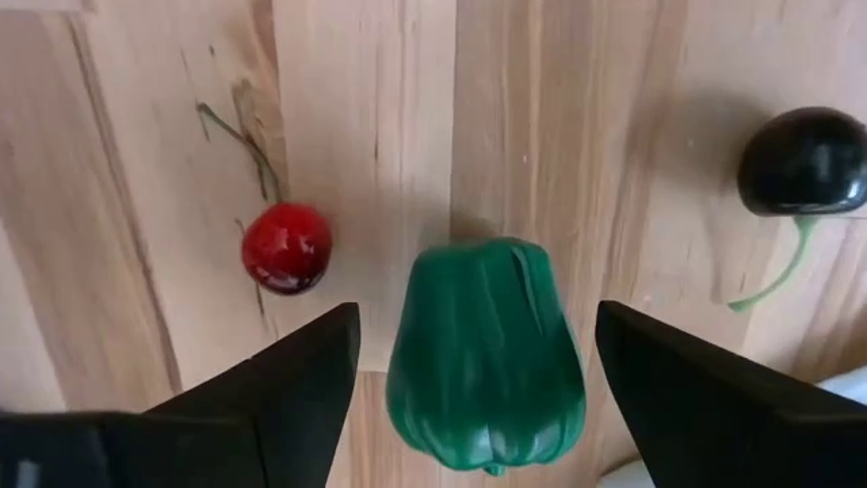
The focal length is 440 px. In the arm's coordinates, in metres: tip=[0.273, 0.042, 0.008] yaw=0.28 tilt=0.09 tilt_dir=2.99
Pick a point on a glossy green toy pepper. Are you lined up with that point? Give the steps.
Glossy green toy pepper: pixel (484, 355)
Where the gripper would land: (484, 319)
Offset right in the picture ≈ 0.001 m
Offset up in the picture ≈ 0.002 m
Picture right, in the arm's axes = (cos(yaw), sin(yaw)) = (cos(0.28), sin(0.28)) = (0.961, 0.276)
Picture up, in the arm's axes = (-sin(yaw), cos(yaw)) = (-0.276, 0.961)
Move = offset right · picture right + offset up · picture up = 0.001 · (0.961, 0.276) + 0.002 · (-0.276, 0.961) = (0.000, 0.002) m
Target = tip + move = (0.273, 0.042) + (0.000, 0.002) = (0.273, 0.044) m
Length of the move = √(0.000² + 0.002²) = 0.002 m
Lined up (within 0.02 m)? 0.002 < 0.02, so yes
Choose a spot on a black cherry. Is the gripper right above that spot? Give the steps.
Black cherry: pixel (802, 160)
Where the gripper would land: (484, 319)
Offset right in the picture ≈ 0.067 m
Offset up in the picture ≈ 0.039 m
Picture right, in the arm's axes = (cos(yaw), sin(yaw)) = (cos(0.28), sin(0.28)) = (0.961, 0.276)
Picture up, in the arm's axes = (-sin(yaw), cos(yaw)) = (-0.276, 0.961)
Move = offset right · picture right + offset up · picture up = 0.067 · (0.961, 0.276) + 0.039 · (-0.276, 0.961) = (0.054, 0.056) m
Target = tip + move = (0.273, 0.042) + (0.054, 0.056) = (0.327, 0.098) m
Length of the move = √(0.054² + 0.056²) = 0.078 m
Lined up (within 0.02 m)? 0.078 ≥ 0.02, so no
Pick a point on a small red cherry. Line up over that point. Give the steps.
Small red cherry: pixel (289, 247)
Where the gripper would land: (484, 319)
Offset right in the picture ≈ -0.048 m
Offset up in the picture ≈ 0.017 m
Picture right, in the arm's axes = (cos(yaw), sin(yaw)) = (cos(0.28), sin(0.28)) = (0.961, 0.276)
Picture up, in the arm's axes = (-sin(yaw), cos(yaw)) = (-0.276, 0.961)
Move = offset right · picture right + offset up · picture up = -0.048 · (0.961, 0.276) + 0.017 · (-0.276, 0.961) = (-0.051, 0.003) m
Target = tip + move = (0.273, 0.042) + (-0.051, 0.003) = (0.222, 0.045) m
Length of the move = √((-0.051)² + 0.003²) = 0.051 m
Lined up before the move (within 0.02 m)? 0.051 ≥ 0.02, so no
